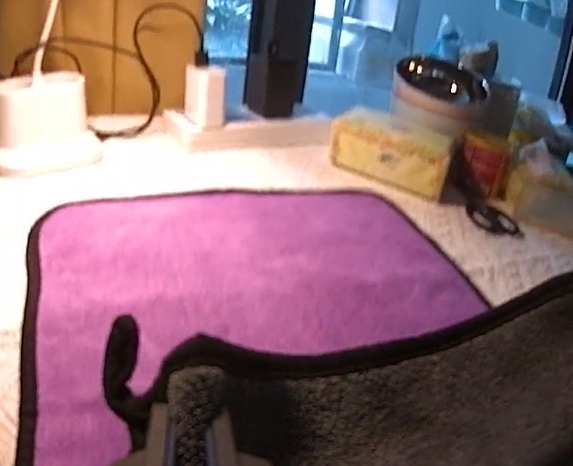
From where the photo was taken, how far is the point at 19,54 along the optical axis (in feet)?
1.31

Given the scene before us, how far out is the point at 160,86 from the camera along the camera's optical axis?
0.49 meters

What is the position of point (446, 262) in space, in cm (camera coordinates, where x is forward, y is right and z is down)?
(34.7, 12.7, 1.9)

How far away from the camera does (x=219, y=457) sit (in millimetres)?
90

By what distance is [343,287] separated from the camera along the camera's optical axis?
0.956ft

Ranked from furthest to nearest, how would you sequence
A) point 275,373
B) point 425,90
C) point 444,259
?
1. point 425,90
2. point 444,259
3. point 275,373

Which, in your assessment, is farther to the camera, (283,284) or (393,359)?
(283,284)

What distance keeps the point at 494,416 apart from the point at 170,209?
0.26m

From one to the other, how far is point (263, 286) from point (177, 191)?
14.0 cm

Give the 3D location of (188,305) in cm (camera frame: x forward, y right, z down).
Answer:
(25.0, -5.4, 4.0)

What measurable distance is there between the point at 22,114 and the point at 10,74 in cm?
9.1

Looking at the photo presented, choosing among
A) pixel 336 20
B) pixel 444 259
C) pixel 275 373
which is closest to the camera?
pixel 275 373

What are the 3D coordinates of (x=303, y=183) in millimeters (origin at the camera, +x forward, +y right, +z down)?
(429, 17, -46)

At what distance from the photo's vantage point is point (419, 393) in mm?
161

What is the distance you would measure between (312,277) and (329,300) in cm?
2.4

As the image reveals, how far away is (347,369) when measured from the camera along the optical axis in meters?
0.15

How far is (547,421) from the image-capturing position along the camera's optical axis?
17.0cm

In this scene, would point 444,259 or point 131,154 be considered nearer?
point 444,259

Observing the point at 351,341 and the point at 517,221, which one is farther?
the point at 517,221

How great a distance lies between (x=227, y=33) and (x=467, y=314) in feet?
7.79

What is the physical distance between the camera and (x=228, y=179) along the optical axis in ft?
1.34

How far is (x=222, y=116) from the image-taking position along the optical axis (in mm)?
453

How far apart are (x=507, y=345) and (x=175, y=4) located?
0.44 m
